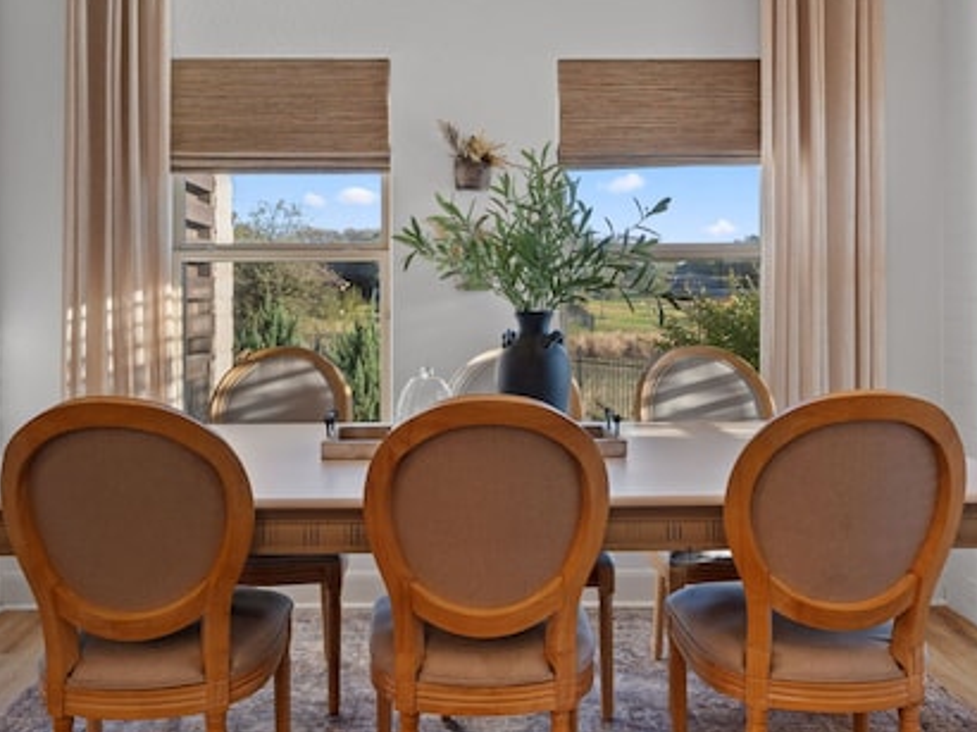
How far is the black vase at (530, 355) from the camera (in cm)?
238.9
